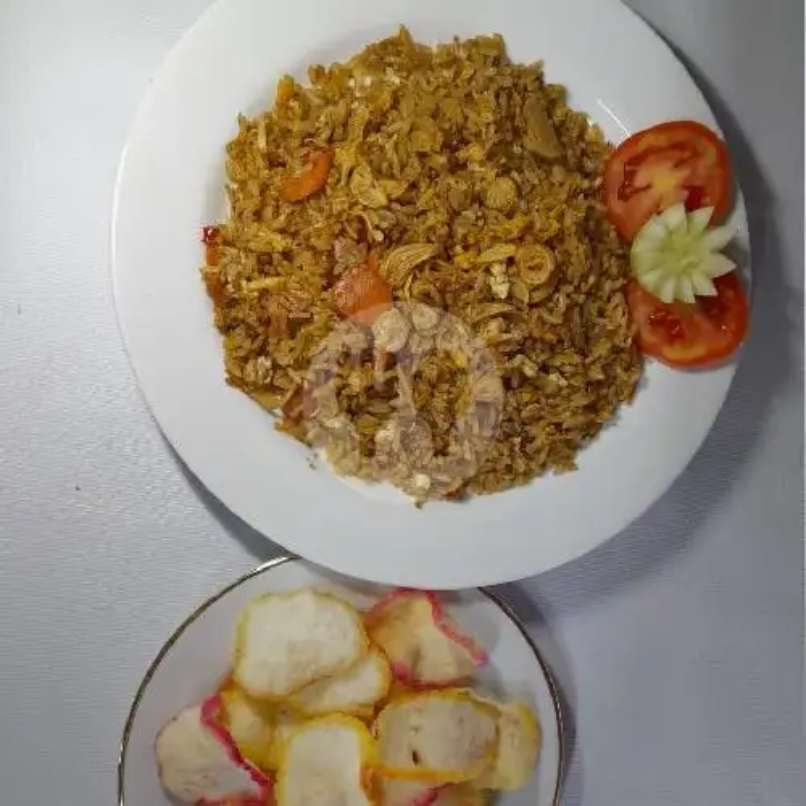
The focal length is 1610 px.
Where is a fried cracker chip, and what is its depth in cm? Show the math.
Position in the image: (295, 642)
Endpoints: (234, 666), (360, 619)
Span in the image = √((360 − 234)² + (666 − 619)²) = 134 px
Actual span ≈ 5.4 cm
Depth = focal length × actual span / span in the image = 1610 × 5.4 / 134 = 64.9 cm
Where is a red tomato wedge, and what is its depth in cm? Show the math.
Position in the image: (666, 174)
Endpoints: (603, 195), (727, 153)
Span in the image = √((727 − 603)² + (195 − 153)²) = 131 px
Actual span ≈ 5.1 cm
Depth = focal length × actual span / span in the image = 1610 × 5.1 / 131 = 62.7 cm
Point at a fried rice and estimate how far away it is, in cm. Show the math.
Position in the image: (444, 265)
Endpoints: (347, 62), (508, 487)
Span in the image = √((508 − 347)² + (487 − 62)²) = 454 px
Actual span ≈ 17.4 cm
Depth = focal length × actual span / span in the image = 1610 × 17.4 / 454 = 61.7 cm
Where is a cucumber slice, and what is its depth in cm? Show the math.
Position in the image: (681, 255)
Endpoints: (635, 276), (731, 229)
Span in the image = √((731 − 635)² + (276 − 229)²) = 107 px
Actual span ≈ 4.1 cm
Depth = focal length × actual span / span in the image = 1610 × 4.1 / 107 = 61.7 cm
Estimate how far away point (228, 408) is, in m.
0.618
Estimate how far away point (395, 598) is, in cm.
65.8
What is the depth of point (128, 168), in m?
0.613
